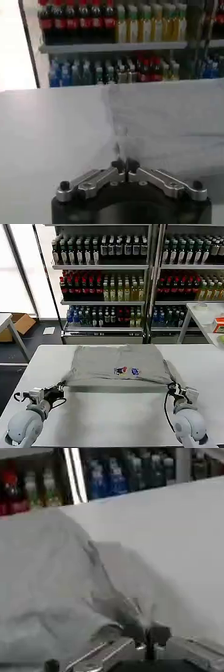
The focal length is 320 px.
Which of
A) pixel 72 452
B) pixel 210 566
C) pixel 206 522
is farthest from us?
pixel 72 452

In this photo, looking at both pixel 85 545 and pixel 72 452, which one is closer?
pixel 85 545

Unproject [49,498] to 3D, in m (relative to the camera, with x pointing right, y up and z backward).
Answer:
(-0.235, 0.234, -1.250)

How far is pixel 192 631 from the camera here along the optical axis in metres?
0.265

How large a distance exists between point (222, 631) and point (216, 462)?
119.5 centimetres

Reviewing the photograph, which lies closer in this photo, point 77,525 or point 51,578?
point 51,578

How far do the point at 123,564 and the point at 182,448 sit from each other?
0.835 meters

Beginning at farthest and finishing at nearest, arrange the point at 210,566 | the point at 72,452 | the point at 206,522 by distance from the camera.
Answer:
the point at 72,452 > the point at 206,522 > the point at 210,566

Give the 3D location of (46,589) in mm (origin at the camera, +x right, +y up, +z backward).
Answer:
(-64, -30, -326)

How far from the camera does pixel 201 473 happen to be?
1318 mm

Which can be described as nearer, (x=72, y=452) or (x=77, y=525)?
(x=77, y=525)

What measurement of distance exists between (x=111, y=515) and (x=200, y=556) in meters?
0.157

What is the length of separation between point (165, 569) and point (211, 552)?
61 mm

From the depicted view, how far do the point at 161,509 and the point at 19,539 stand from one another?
0.199 metres

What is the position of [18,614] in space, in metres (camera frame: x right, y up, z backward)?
(-0.082, -0.049, -0.292)

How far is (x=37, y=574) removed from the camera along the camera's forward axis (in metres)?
0.351

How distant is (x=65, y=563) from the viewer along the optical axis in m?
0.362

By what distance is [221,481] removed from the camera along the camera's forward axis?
524mm

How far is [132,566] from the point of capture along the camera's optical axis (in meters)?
0.343

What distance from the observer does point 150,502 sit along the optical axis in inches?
18.95

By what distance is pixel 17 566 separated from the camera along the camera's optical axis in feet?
1.210

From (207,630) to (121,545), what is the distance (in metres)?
0.160

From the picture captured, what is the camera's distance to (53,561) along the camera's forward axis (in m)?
0.368
